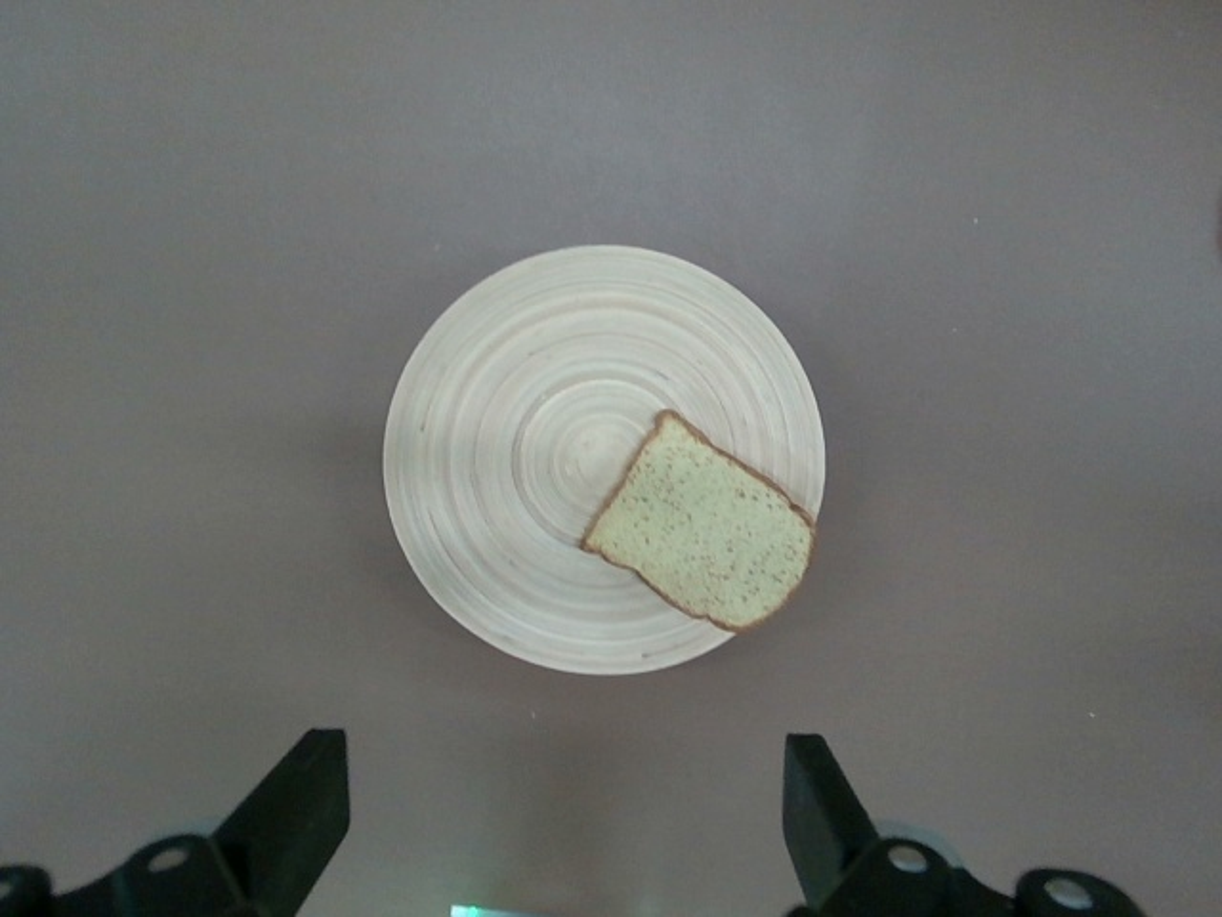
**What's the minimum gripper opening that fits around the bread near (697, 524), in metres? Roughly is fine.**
0.14 metres or so.

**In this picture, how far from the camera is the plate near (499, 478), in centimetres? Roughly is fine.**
Close to 53 centimetres.

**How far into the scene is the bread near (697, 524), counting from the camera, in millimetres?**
The bread near (697, 524) sits about 510 millimetres away.

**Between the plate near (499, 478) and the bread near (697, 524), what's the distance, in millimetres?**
About 144 millimetres apart.

